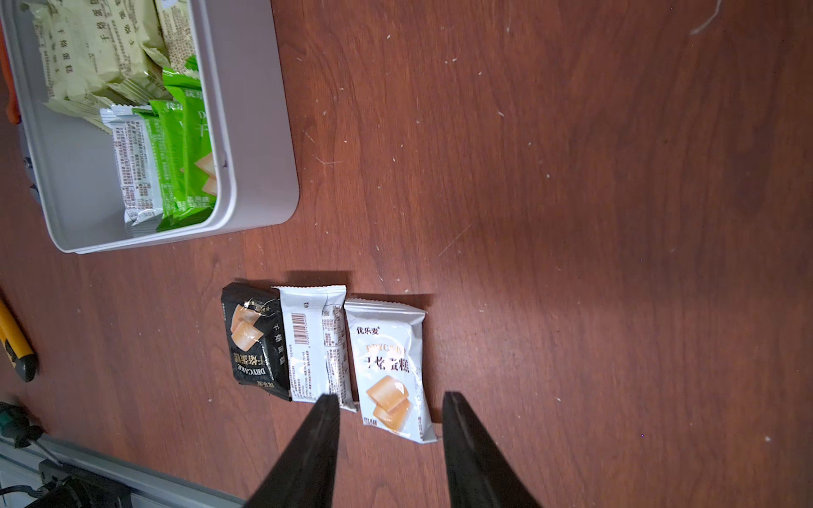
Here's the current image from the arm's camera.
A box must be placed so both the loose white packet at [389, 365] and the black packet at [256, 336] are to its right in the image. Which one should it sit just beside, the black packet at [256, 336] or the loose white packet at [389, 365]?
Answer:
the black packet
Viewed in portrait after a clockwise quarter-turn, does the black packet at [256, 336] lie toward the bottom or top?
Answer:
top
